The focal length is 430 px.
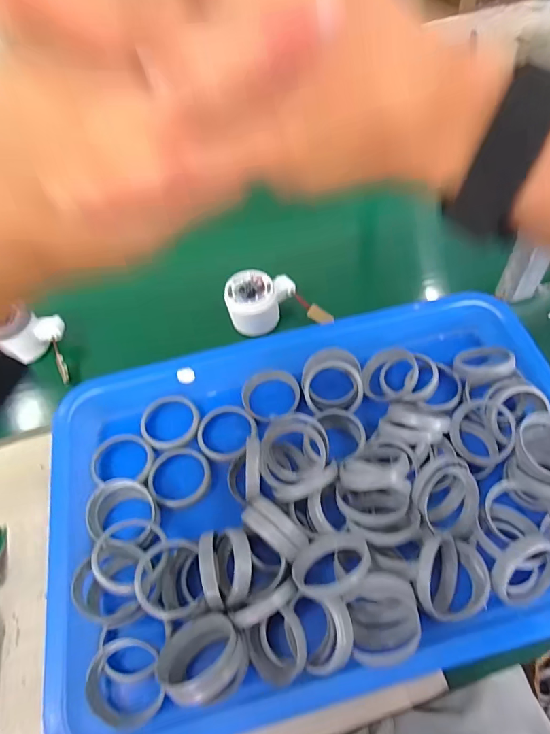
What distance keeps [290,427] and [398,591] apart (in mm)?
162

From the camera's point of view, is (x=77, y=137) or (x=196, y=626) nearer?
(x=77, y=137)

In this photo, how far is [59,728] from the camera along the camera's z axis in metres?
0.27

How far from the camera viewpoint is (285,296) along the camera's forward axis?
527 mm

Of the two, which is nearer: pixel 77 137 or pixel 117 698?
pixel 77 137

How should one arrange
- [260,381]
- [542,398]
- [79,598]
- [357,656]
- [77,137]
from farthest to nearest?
[260,381] > [542,398] > [79,598] > [357,656] > [77,137]

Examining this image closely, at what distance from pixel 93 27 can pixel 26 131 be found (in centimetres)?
3.7

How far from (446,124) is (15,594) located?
1.493 feet

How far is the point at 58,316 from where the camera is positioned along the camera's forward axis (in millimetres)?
549

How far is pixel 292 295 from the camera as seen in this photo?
20.80 inches

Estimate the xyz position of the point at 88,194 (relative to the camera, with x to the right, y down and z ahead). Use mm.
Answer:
(-58, -52, 151)

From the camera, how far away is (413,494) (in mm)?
331

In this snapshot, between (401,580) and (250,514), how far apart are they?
0.12 meters

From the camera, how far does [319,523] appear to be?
32.8 cm

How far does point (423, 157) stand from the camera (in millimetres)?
173

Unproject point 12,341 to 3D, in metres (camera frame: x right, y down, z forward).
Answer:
(-0.282, -0.021, 0.503)

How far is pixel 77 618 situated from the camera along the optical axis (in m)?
0.32

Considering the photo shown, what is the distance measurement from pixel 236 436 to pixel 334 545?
15.1cm

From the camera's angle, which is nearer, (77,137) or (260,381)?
(77,137)

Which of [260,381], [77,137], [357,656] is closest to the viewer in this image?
[77,137]

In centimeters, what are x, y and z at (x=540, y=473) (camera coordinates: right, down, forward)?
(22.1, 9.0, 32.5)

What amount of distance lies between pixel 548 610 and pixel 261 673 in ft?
0.73

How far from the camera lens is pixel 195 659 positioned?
309mm
